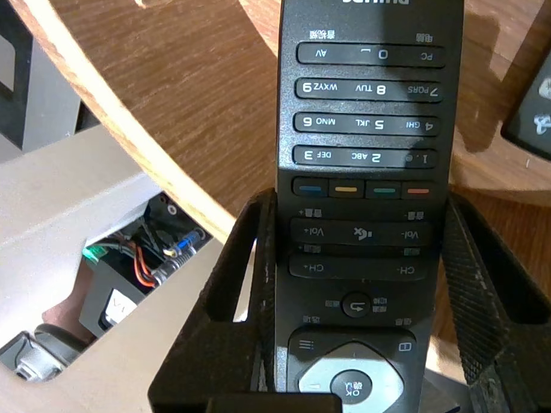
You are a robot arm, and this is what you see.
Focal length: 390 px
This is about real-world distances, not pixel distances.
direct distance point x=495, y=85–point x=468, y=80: 0.012 metres.
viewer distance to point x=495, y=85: 0.171 metres.
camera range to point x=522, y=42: 0.155 metres.
